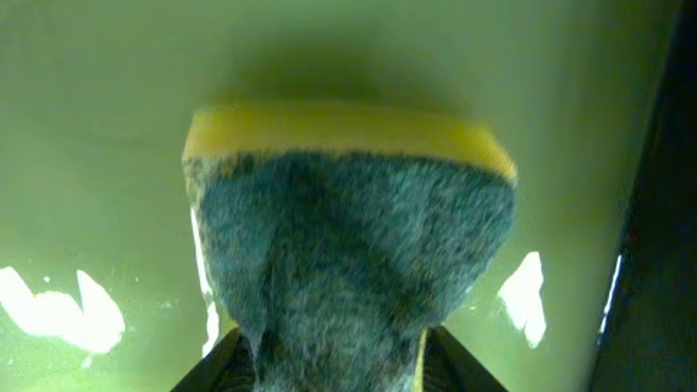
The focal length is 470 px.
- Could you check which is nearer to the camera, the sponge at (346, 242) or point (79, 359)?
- the sponge at (346, 242)
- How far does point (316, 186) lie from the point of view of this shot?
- 77 millimeters
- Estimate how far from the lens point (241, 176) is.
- 76 millimeters
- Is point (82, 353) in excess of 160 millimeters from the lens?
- no
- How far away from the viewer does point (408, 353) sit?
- 92 millimeters
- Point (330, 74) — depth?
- 87 millimeters
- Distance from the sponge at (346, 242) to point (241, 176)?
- 21 millimeters
